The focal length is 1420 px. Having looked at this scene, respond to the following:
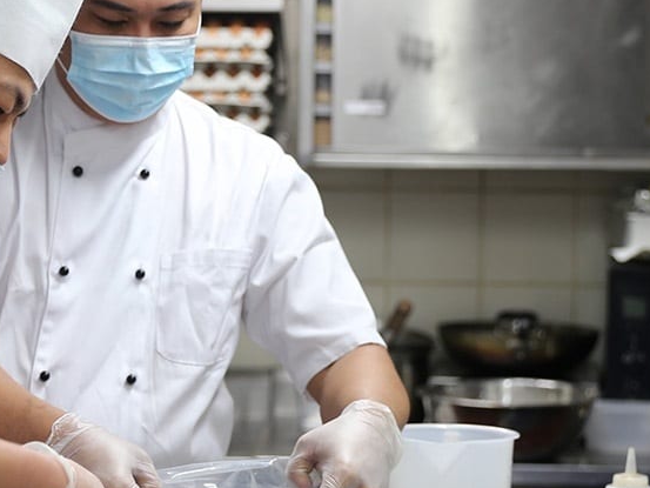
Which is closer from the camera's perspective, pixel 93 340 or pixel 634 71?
pixel 93 340

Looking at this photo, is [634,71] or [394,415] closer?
[394,415]

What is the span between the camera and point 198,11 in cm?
221

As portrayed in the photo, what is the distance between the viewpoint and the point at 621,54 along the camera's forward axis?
3643mm

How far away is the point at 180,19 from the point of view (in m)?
2.14

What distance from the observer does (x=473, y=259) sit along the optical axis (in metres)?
4.02

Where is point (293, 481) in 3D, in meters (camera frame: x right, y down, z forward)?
(-0.04, 0.31, 1.83)

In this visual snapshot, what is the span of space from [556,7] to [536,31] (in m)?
0.08

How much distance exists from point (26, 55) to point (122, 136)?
2.25ft

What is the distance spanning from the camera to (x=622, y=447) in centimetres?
342

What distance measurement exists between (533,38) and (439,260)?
2.36 feet

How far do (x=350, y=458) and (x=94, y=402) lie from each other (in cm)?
54

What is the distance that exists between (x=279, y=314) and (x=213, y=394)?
170 millimetres

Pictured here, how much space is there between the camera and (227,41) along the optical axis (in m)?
3.64

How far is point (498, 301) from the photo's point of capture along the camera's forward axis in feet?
13.2

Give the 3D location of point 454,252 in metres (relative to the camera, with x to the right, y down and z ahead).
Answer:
(0.37, 0.02, 4.02)

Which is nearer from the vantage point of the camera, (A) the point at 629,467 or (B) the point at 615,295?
(A) the point at 629,467

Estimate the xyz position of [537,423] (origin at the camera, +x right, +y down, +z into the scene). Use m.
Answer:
(0.48, 0.41, 3.19)

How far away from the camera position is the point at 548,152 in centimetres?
367

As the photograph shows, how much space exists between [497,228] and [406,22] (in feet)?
2.30

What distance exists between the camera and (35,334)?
2.17 m
